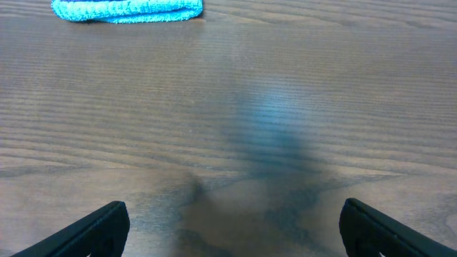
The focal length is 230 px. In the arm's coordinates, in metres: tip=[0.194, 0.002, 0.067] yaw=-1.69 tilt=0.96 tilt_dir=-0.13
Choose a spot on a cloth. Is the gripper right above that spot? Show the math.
Cloth: at (111, 11)
Going straight down, the gripper lands at: (225, 230)
Error right in the picture: about -0.130 m
Error up in the picture: about 0.216 m
Picture right, in the arm's axes = (cos(yaw), sin(yaw)) = (cos(-1.69), sin(-1.69)) = (-0.119, -0.993)
Picture up, in the arm's axes = (-sin(yaw), cos(yaw)) = (0.993, -0.119)
Move = error right * picture right + error up * picture up = -0.130 * (-0.119, -0.993) + 0.216 * (0.993, -0.119) = (0.230, 0.103) m
Goal = tip + move = (0.194, 0.002) + (0.230, 0.103) = (0.424, 0.105) m
Distance to move = sqrt(0.230^2 + 0.103^2) = 0.252 m
Lined up (within 0.02 m)? 0.252 >= 0.02, so no
